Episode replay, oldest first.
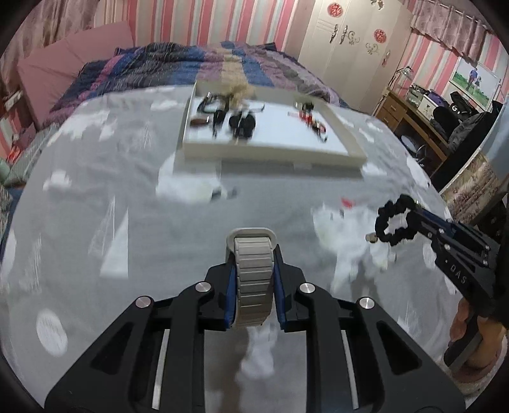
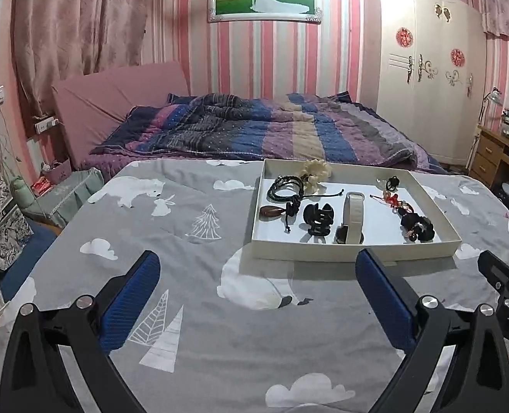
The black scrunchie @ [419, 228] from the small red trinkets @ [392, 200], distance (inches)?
About 4.2 inches, straight-line.
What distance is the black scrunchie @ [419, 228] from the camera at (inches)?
The depth is 12.2 inches.
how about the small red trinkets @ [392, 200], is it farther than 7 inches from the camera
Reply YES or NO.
YES
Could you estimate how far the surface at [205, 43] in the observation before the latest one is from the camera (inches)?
I'd say 77.0 inches.
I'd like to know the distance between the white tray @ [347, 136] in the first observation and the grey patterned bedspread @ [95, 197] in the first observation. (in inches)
Best guess: 18.4 inches.
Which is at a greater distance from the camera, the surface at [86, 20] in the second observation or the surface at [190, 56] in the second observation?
Looks like the surface at [190, 56] in the second observation.
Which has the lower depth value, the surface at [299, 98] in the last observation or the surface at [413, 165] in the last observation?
The surface at [413, 165] in the last observation, I think.
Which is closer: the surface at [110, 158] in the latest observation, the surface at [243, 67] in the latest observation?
The surface at [110, 158] in the latest observation, I think.
